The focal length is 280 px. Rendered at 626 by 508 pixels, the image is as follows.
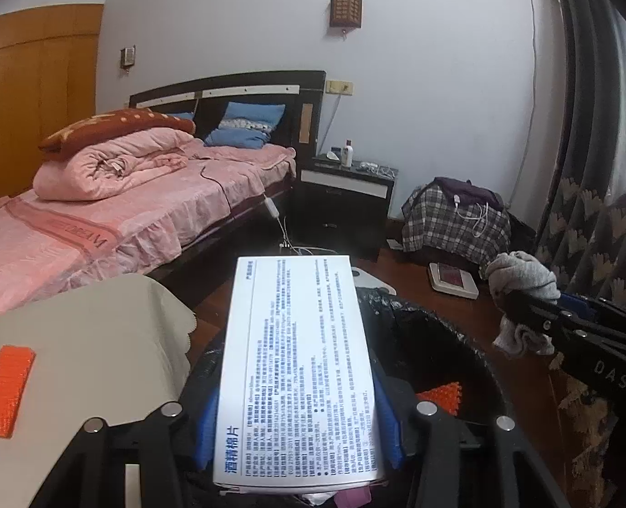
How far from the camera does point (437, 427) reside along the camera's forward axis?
0.061 meters

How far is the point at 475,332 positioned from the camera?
1044 mm

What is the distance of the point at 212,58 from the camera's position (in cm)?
161.5

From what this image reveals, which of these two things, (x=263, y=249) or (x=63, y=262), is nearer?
(x=63, y=262)

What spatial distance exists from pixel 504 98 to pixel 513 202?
25.53 inches

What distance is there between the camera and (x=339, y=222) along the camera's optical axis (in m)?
1.456

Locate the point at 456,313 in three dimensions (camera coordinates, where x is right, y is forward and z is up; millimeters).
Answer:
(669, 1150, -258)

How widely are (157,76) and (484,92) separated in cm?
248.0

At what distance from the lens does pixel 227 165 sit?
130.2 cm

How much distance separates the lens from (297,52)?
1448mm

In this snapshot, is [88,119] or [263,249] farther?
[263,249]

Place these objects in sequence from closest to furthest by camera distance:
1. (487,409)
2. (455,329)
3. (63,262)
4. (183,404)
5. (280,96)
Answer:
(183,404) → (487,409) → (455,329) → (63,262) → (280,96)

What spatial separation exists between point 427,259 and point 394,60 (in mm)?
1197

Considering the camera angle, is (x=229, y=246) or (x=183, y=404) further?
(x=229, y=246)

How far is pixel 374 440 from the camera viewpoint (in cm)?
7.3

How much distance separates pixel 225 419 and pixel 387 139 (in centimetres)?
170.4

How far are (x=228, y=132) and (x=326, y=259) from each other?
1.647m

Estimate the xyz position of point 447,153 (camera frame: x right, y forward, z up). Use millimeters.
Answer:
(795, 1440, 607)

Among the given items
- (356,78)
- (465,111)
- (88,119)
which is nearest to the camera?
(88,119)

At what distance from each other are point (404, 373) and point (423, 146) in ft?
4.866

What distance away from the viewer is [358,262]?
1470 mm

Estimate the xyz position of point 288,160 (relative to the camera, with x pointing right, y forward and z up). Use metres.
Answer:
(-0.138, 1.561, 0.546)

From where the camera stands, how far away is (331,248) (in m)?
1.545
